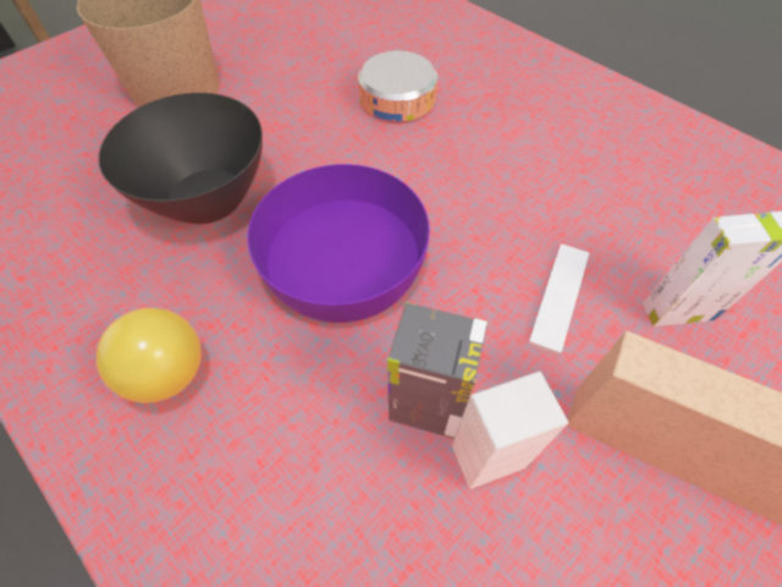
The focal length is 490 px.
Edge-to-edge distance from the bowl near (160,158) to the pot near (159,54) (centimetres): 6.0
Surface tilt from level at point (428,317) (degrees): 0
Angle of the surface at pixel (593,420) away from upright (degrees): 0
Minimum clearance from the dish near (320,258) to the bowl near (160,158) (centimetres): 1.9
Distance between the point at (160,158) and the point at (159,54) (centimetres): 10.3
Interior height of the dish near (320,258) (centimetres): 3.8
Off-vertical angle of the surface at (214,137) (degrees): 30
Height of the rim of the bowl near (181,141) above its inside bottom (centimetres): 6.4
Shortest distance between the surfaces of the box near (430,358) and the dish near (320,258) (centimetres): 4.7
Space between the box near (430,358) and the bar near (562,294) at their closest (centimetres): 6.5
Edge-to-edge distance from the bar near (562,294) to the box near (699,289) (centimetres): 5.2
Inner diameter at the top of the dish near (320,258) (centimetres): 14.5
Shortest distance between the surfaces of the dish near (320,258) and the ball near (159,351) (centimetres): 6.1
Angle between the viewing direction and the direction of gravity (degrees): 33
